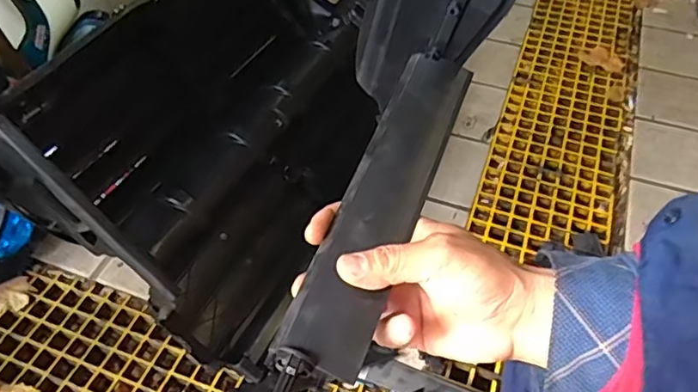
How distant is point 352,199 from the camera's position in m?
0.399

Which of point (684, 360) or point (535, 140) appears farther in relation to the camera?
point (535, 140)

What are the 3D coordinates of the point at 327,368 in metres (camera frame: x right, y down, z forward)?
(-0.012, 0.100, 0.329)

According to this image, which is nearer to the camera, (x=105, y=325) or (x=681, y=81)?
(x=105, y=325)

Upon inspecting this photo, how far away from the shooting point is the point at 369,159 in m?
0.420

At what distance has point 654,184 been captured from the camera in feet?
3.989

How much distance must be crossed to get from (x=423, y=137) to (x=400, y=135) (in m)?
0.019

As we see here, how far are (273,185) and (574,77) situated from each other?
2.852 feet

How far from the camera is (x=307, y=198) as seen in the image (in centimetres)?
112.3

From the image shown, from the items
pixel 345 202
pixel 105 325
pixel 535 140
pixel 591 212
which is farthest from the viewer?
pixel 535 140

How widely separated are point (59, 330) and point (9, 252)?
0.733 feet

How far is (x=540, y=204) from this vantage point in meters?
1.189

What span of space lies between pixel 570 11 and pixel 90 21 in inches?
51.90

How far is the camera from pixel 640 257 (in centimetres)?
36.4

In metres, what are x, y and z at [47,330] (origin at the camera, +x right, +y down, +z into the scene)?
(-0.542, 0.242, 1.026)

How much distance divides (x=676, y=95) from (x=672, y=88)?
0.124 ft

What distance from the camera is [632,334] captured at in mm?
337

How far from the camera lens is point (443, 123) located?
450 millimetres

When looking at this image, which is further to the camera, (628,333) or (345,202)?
(345,202)

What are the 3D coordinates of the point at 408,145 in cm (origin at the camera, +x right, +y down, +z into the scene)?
(4.5, -3.8, 42.5)

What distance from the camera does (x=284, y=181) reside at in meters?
1.114

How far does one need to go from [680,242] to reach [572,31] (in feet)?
4.691

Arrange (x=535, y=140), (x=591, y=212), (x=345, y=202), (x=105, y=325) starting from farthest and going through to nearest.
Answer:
(x=535, y=140)
(x=591, y=212)
(x=105, y=325)
(x=345, y=202)
